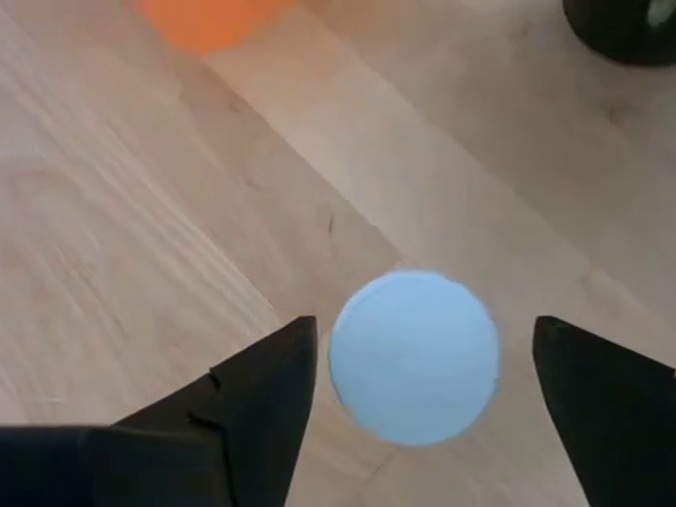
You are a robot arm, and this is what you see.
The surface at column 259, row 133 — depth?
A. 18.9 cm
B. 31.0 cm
A.
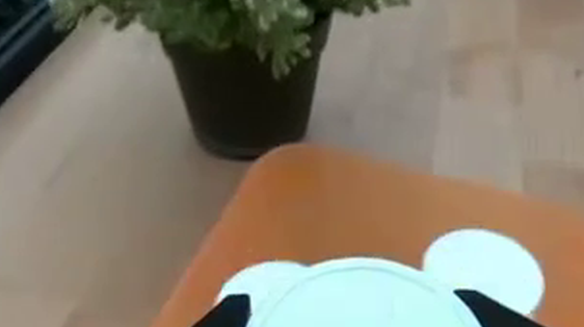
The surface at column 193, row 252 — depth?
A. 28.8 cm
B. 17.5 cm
A.
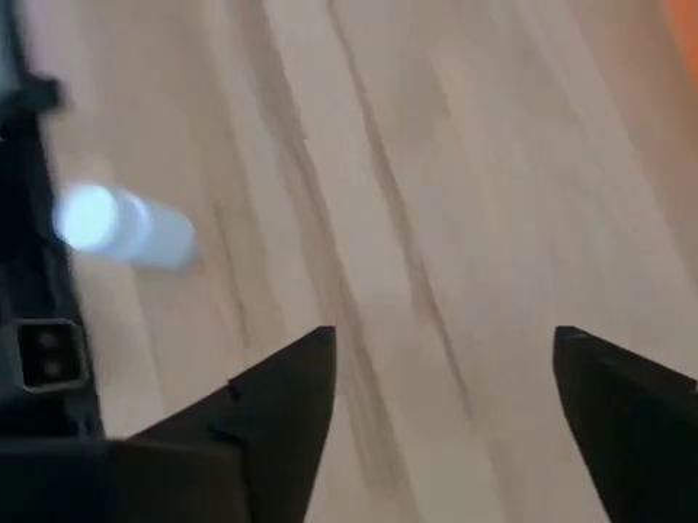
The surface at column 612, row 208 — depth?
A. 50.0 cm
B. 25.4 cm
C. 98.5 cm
B.
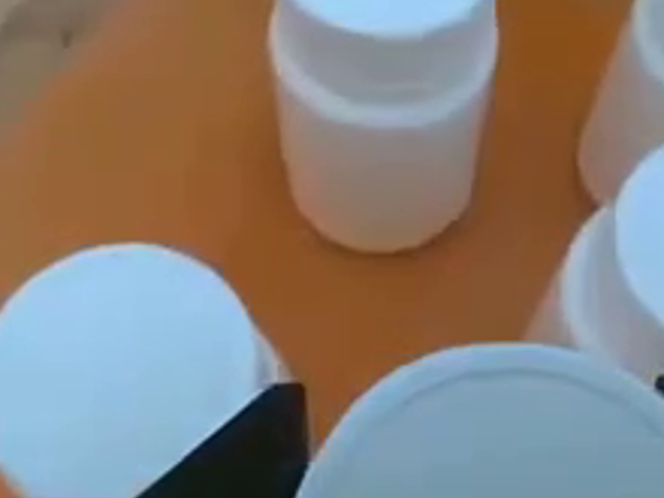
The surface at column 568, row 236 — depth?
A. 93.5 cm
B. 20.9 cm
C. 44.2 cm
B.
